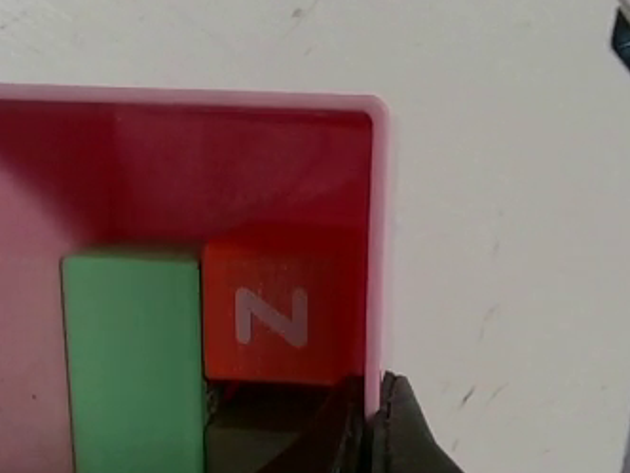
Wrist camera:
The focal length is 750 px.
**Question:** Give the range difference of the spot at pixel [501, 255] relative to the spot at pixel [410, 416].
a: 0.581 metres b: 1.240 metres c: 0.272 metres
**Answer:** c

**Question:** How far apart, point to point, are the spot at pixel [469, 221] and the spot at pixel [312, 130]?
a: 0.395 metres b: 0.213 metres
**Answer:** b

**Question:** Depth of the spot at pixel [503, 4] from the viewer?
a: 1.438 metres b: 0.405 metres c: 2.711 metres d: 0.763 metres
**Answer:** b

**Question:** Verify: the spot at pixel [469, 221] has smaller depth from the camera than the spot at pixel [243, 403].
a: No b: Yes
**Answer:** a

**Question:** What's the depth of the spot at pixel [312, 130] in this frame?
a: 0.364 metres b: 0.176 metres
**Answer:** b

